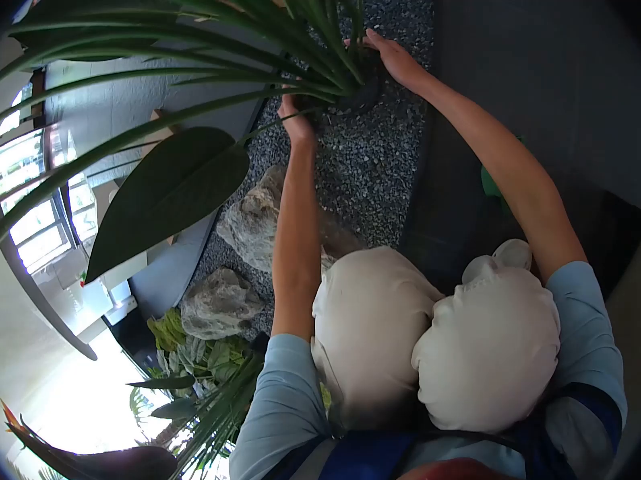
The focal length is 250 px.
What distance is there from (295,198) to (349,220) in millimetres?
163

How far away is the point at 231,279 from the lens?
0.68m

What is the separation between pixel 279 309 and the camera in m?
0.32

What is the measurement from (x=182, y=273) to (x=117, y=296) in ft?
3.49

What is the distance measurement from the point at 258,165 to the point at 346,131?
0.774 feet

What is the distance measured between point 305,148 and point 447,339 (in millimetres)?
375

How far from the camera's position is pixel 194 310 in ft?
2.37

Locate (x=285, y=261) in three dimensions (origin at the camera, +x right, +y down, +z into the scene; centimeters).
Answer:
(-5.0, 3.0, 35.2)

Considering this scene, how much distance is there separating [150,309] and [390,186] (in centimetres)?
187.0

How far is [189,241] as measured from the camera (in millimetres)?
885

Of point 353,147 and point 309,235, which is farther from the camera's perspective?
point 353,147

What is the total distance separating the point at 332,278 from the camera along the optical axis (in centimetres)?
22.8

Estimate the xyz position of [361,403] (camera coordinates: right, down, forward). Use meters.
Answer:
(0.045, 0.177, 0.224)

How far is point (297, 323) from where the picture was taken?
0.30 meters

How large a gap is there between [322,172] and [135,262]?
113.7 cm

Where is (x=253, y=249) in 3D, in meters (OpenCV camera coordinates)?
(-0.151, 0.021, 0.541)

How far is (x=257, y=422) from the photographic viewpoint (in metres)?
0.19

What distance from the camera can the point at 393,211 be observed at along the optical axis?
0.49 metres

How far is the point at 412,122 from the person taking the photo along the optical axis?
399mm

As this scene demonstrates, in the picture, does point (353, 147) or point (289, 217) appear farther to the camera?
point (353, 147)
